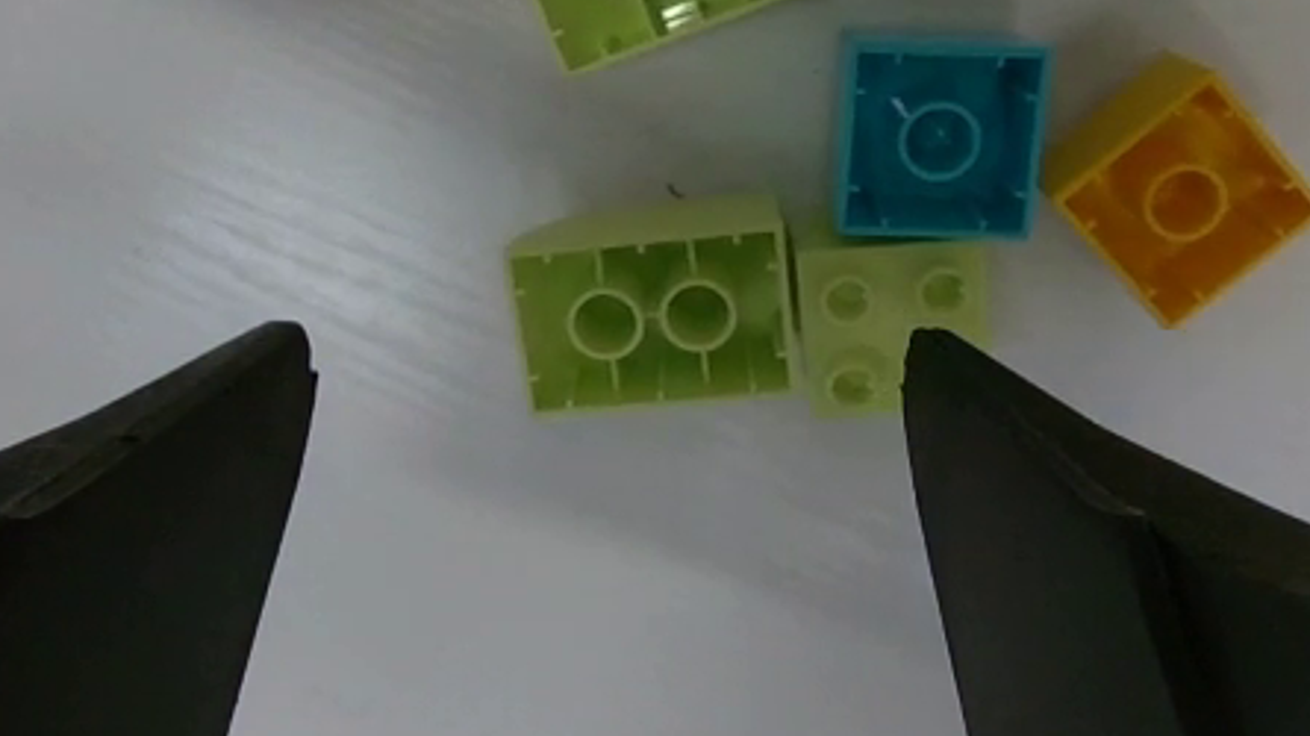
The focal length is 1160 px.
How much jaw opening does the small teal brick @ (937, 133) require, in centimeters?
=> Best guess: 3.2 cm.
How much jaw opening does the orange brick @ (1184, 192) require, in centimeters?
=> Best guess: 3.1 cm.
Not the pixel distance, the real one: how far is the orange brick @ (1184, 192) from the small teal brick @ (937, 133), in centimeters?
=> It comes to 4.2 cm.
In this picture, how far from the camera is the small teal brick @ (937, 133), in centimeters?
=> Estimated at 18.8 cm.
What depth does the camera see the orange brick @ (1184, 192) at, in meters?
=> I'd say 0.189 m.
